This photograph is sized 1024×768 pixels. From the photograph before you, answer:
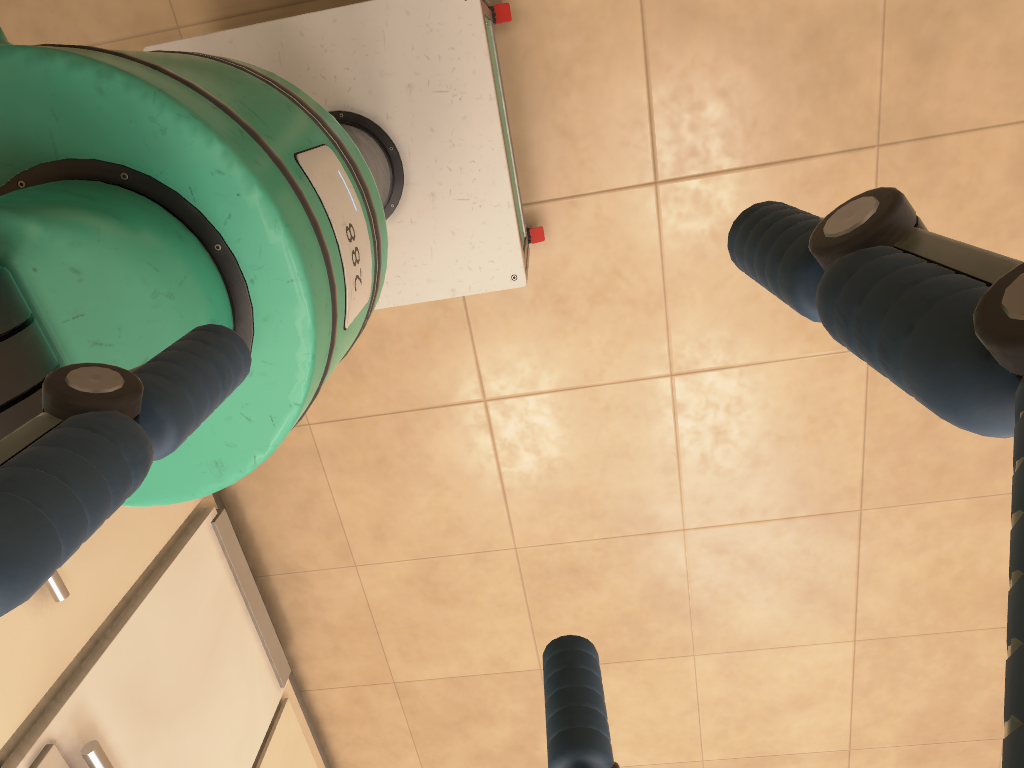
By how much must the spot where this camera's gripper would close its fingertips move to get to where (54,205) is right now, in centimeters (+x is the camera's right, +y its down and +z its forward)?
(-25.7, -11.3, 21.5)

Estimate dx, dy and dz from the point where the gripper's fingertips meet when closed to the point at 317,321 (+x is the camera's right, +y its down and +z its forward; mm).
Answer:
(-141, -58, 325)

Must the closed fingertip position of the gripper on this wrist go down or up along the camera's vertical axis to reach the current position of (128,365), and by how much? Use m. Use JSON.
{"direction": "up", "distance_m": 0.024}

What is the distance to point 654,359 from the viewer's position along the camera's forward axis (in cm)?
159.8

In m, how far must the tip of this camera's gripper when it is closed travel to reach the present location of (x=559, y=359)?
1.448

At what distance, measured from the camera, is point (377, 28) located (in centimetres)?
104.8

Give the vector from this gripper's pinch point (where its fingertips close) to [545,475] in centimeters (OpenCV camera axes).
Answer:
(8.5, 22.2, 157.7)

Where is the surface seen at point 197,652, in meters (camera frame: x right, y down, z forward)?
(-0.709, 0.605, 1.533)

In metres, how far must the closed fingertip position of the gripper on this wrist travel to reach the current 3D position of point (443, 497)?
1.653

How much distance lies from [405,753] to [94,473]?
242.9 cm

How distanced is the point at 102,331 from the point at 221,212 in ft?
0.367

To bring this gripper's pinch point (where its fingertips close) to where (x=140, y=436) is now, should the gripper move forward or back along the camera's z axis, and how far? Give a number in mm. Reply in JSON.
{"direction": "back", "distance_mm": 53}

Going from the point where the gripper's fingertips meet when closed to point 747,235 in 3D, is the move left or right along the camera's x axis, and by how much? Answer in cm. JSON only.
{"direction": "right", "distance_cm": 4.6}

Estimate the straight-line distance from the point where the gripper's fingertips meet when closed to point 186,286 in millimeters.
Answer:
345

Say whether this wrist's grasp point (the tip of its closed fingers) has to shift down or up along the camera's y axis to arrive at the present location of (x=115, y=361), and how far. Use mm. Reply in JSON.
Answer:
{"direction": "up", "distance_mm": 26}

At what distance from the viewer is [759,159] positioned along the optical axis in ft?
4.607

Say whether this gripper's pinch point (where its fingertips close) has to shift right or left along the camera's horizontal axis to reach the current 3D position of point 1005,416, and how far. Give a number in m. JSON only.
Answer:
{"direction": "right", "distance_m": 0.051}

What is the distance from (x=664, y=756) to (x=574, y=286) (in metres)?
1.572

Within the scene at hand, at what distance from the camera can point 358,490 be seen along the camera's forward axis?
1.787 m

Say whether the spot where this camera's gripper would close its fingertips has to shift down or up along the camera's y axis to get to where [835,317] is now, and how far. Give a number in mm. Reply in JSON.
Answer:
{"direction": "up", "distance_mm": 22}
